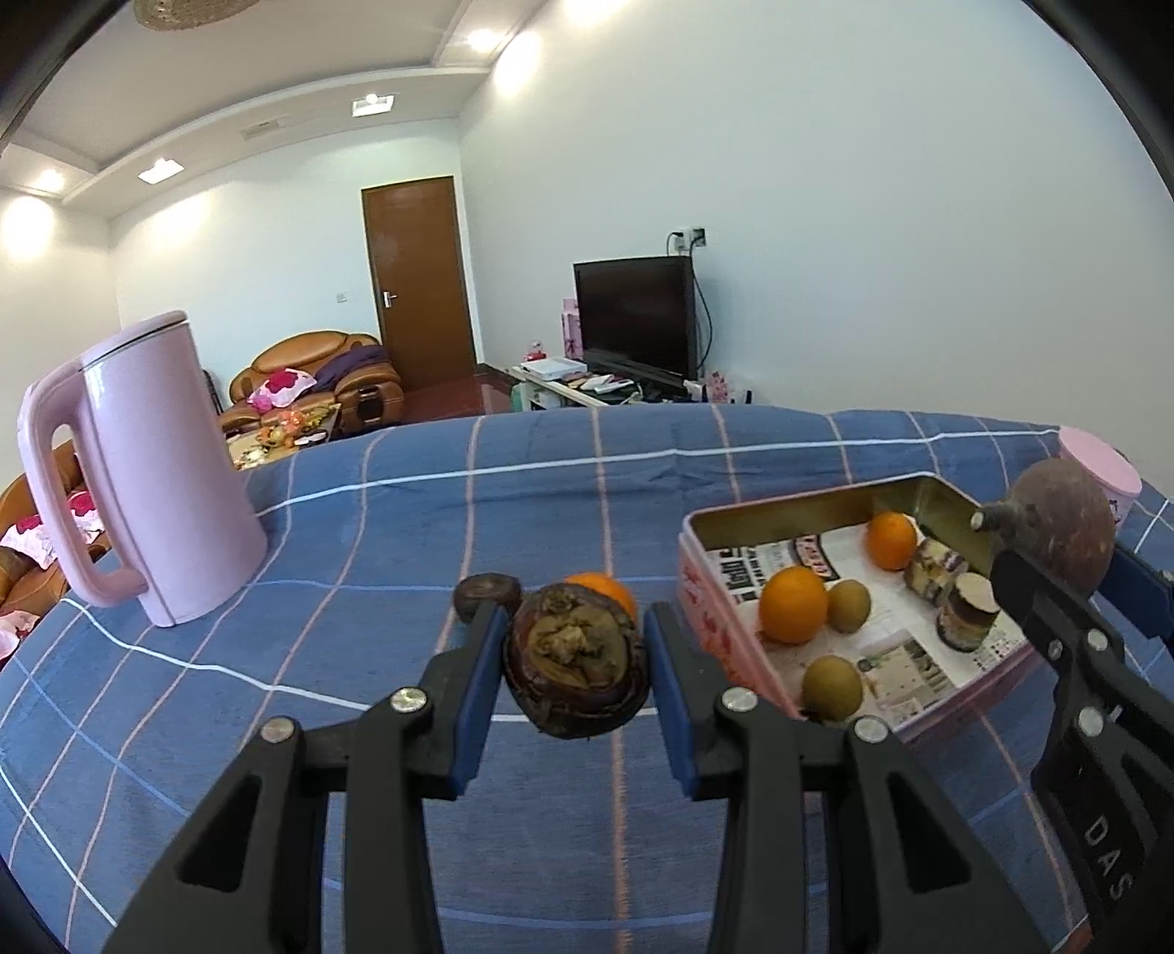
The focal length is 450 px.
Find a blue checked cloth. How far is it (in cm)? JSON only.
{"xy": [572, 846], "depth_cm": 12.5}
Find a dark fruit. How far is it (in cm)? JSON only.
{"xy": [577, 654], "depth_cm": 10.1}
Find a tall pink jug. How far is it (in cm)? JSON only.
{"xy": [193, 548], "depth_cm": 23.7}
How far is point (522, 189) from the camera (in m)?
2.462
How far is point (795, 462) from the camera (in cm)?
28.7
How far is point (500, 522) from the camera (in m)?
0.296
